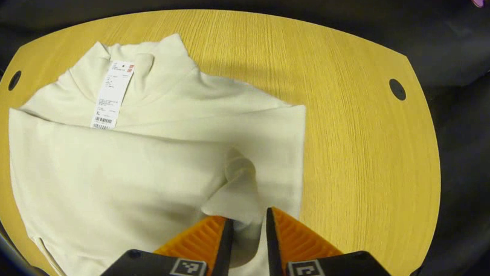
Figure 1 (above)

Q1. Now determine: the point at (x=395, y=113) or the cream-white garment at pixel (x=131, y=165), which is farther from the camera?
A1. The point at (x=395, y=113)

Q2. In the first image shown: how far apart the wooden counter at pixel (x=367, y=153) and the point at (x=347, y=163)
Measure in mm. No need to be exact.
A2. Around 43 mm

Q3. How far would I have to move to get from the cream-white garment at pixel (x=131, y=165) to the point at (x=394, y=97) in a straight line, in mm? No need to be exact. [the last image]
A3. Around 449 mm

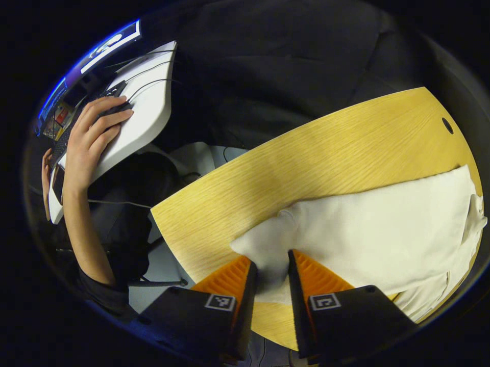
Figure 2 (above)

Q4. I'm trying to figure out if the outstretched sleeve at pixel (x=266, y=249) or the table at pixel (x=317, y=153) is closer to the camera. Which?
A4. The outstretched sleeve

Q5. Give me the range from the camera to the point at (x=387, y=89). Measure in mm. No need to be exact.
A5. Around 361 mm

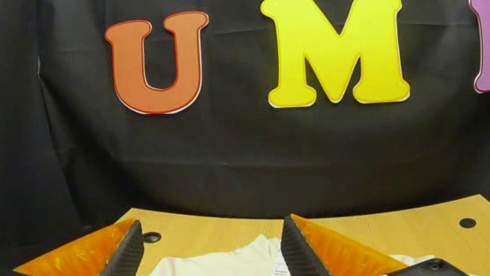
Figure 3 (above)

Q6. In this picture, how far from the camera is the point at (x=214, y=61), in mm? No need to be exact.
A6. Around 649 mm

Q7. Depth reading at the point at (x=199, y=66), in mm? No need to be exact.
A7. Around 660 mm

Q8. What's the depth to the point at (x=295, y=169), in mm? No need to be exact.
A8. Around 676 mm

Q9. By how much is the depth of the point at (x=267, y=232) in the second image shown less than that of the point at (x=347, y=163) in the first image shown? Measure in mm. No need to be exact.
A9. 114 mm

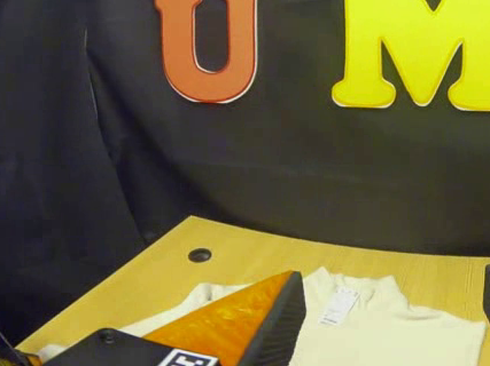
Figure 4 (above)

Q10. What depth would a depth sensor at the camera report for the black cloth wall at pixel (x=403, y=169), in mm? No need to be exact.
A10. Around 654 mm

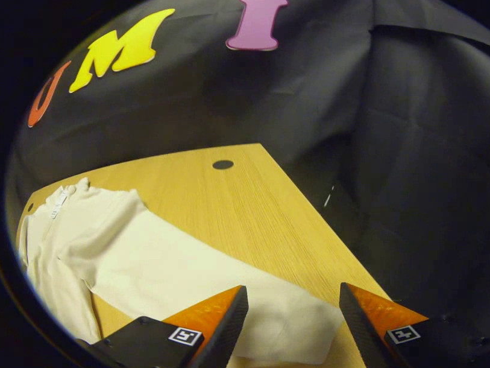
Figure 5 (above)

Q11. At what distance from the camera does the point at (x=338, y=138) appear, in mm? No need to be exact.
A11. Around 678 mm

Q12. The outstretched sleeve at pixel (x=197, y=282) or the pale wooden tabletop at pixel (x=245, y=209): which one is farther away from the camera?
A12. The pale wooden tabletop

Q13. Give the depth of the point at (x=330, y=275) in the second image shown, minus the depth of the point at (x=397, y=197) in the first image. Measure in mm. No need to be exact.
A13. -154 mm

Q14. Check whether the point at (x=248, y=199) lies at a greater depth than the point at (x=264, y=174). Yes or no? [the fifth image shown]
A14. No

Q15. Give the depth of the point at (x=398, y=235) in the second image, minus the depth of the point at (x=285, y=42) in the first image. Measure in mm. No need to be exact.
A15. -166 mm

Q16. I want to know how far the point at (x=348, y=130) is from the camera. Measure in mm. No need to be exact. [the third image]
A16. Around 620 mm

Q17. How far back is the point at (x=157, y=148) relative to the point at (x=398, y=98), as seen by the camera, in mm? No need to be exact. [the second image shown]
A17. Around 527 mm

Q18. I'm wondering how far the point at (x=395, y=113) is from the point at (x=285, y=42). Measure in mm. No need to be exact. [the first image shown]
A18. Around 248 mm

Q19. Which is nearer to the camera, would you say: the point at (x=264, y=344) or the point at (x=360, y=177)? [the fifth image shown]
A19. The point at (x=264, y=344)

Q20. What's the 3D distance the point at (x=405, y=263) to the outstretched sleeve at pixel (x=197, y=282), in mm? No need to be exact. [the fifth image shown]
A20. Around 647 mm

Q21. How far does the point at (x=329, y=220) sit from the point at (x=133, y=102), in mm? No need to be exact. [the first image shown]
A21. Around 315 mm

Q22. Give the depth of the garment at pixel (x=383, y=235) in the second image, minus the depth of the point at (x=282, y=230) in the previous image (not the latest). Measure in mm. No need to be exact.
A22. -772 mm

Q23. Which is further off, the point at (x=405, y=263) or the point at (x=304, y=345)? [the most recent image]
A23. The point at (x=405, y=263)

